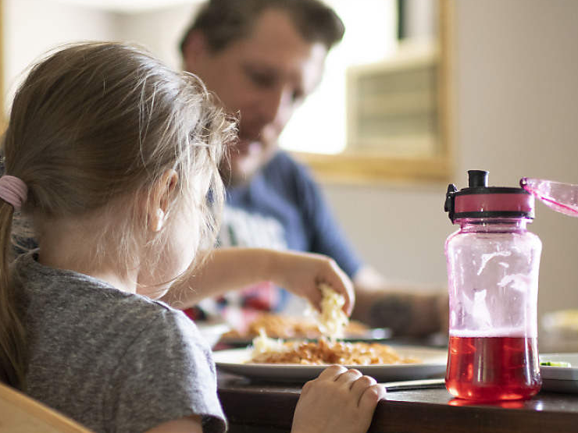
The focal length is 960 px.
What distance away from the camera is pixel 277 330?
5.12 feet

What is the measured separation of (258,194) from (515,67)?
1775 millimetres

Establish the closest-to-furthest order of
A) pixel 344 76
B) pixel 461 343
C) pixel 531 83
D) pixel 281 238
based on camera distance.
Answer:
pixel 461 343
pixel 281 238
pixel 344 76
pixel 531 83

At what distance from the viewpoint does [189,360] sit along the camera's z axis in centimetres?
75

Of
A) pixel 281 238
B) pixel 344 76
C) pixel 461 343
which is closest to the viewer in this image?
pixel 461 343

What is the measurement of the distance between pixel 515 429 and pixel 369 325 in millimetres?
1387

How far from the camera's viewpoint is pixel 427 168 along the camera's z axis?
3.29m

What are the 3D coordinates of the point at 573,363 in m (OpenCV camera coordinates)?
(0.28, 0.14, 0.92)

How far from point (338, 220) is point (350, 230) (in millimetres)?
69

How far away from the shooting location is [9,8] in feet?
7.83

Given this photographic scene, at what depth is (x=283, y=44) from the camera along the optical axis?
6.66 ft

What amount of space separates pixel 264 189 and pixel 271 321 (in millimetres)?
729

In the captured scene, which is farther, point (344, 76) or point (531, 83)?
point (531, 83)

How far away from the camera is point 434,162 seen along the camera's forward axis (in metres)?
3.31

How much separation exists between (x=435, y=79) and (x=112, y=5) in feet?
4.00

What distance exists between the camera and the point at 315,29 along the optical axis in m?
2.06

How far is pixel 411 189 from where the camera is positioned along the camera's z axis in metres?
3.25

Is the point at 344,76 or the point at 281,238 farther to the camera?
the point at 344,76

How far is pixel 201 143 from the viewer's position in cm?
96

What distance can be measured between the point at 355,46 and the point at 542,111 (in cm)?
105

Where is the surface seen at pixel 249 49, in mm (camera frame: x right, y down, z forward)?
(-80, -344, 2027)

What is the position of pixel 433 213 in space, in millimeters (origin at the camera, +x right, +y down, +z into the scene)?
(507, -11, 3350)
